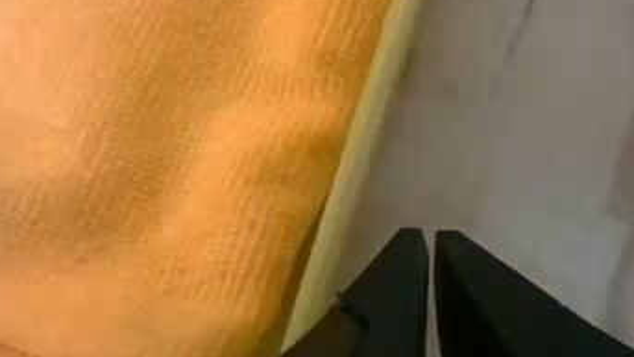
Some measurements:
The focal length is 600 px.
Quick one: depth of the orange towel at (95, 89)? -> Roughly 5.1 inches from the viewpoint.
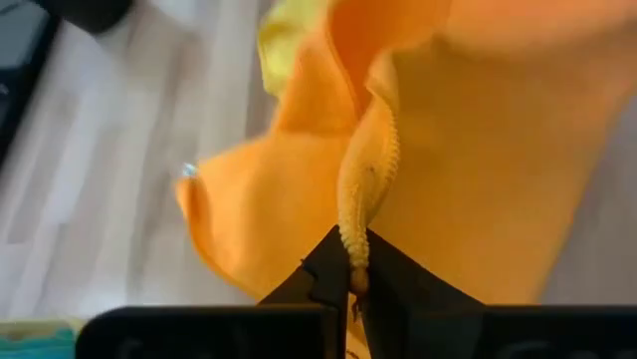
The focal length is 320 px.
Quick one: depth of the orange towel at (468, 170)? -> Roughly 6.6 inches from the viewpoint.
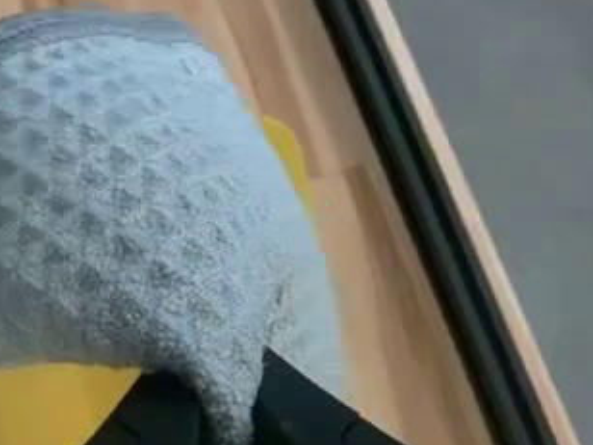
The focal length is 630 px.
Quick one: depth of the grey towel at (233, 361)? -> Roughly 3.3 inches from the viewpoint.
